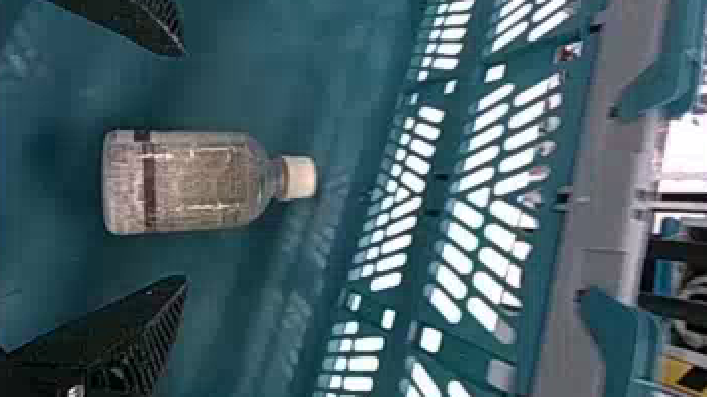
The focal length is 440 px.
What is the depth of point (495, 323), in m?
0.216
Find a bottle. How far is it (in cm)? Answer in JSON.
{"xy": [189, 181], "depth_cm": 24.9}
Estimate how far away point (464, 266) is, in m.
0.248
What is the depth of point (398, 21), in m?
0.409
